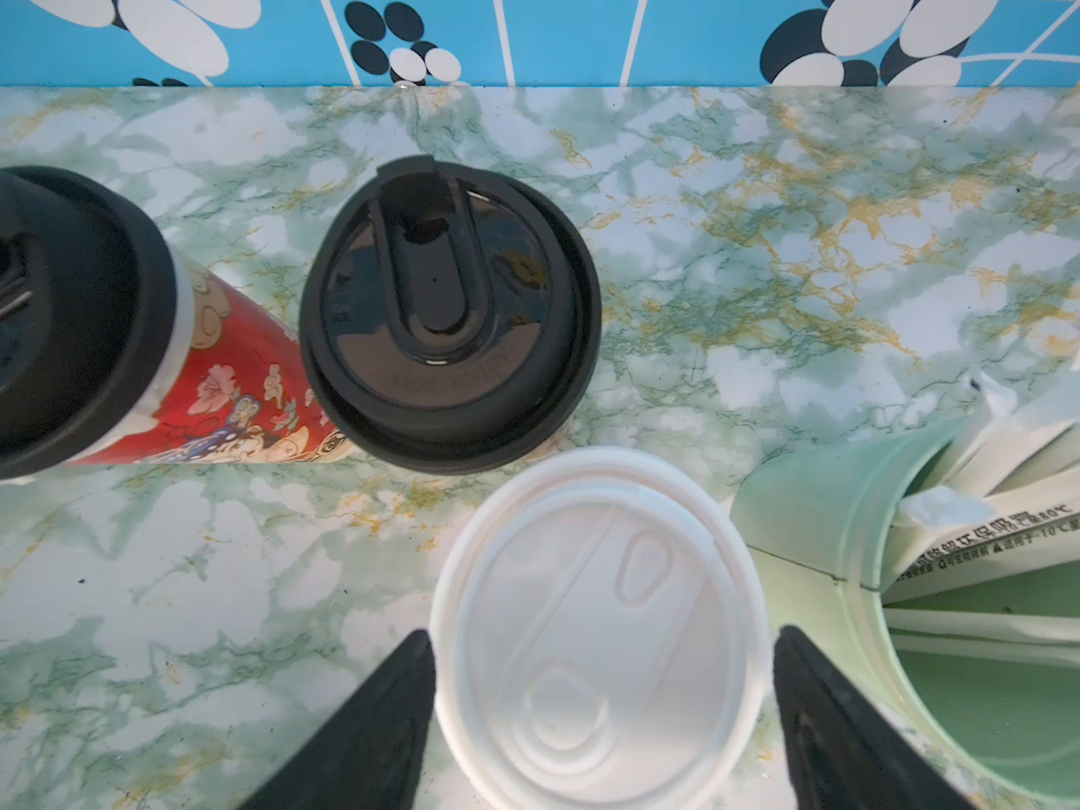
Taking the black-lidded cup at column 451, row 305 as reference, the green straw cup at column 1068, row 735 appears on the right side in the photo.
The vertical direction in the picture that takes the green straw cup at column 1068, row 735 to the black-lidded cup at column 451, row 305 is up.
